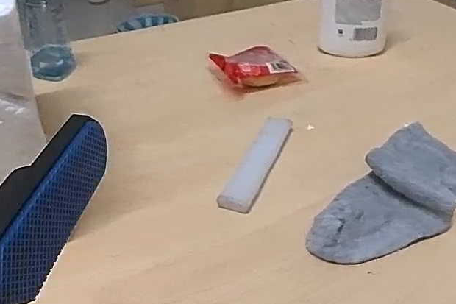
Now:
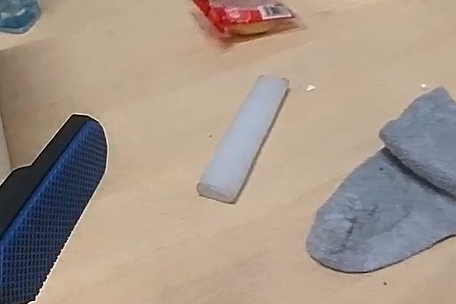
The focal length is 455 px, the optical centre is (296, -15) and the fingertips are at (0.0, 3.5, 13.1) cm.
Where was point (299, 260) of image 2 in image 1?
[300, 256]
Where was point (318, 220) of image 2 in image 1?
[315, 222]
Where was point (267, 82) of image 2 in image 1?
[274, 123]
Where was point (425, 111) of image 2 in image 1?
[404, 141]
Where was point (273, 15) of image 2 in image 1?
[279, 70]
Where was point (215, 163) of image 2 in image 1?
[232, 182]
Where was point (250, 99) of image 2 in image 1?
[260, 135]
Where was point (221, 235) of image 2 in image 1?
[239, 238]
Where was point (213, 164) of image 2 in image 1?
[231, 183]
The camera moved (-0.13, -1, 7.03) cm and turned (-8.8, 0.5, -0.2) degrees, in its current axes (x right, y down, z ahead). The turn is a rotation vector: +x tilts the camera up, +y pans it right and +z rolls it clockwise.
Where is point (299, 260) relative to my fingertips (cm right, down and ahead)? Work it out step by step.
Match in image 1: (300, 256)
Lens distortion: large, but it mostly cancels out here
With the camera's turn undone = (300, 256) rotated by (8.8, -0.5, 0.2) degrees = (295, 169)
Parallax in y = 169 - 260 = -91 px
Pixels from centre = 169 - (-15) = 184 px
Depth = (focal length * move down - pixels from centre * move ahead) / parallax = (455 * (-1) - 184 * 7.03) / (-91) = (-455 - 1293.52) / (-91) = -1748.52 / (-91) = 19.2 cm
Right of the camera ~ 0.2 cm
Down from the camera ~ 13.4 cm
Offset = (right, down, depth) - fingertips = (0.2, 13.4, 19.2) - (0.0, 3.5, 13.1) = (0.2, 9.9, 6.1) cm
Would closing now pinch that exact spot? no
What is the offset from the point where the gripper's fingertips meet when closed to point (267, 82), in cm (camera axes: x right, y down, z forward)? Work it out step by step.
Match in image 1: (274, 123)
Lens distortion: too large to triangulate
Depth by eye ~ 30.8 cm
Right of the camera = (x - centre x) * depth / focal length = (267 - 296) * 30.8 / 455 = -2.0 cm
Down from the camera = (y - centre y) * depth / focal length = (82 - (-15)) * 30.8 / 455 = 6.6 cm
Offset = (right, down, depth) - fingertips = (-2.0, 6.6, 30.8) - (0.0, 3.5, 13.1) = (-2.0, 3.1, 17.7) cm
Would closing now pinch that exact spot? no
